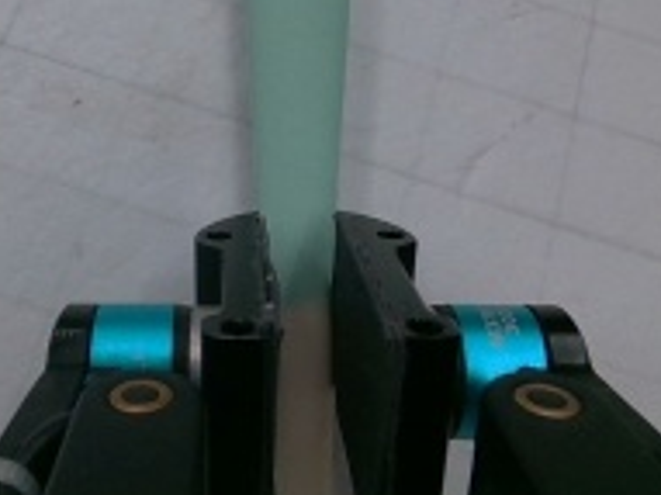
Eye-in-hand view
Work out how far the mint green handle @ (299, 36) is from the camera's viewpoint. Report lengths in mm. Just the number.
105
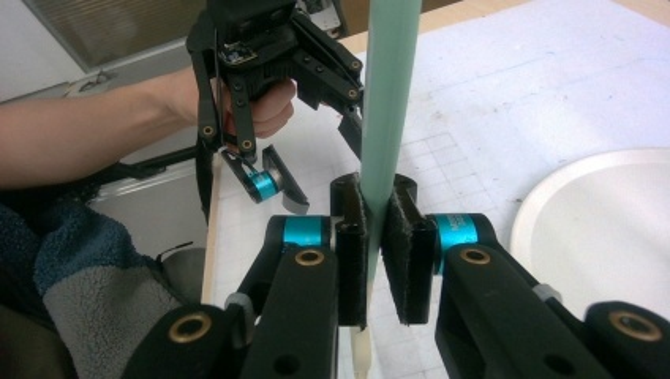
Work out how far the green shaft @ (387, 101) is from the camera's viewpoint. Report lengths in mm. Just the number.
75
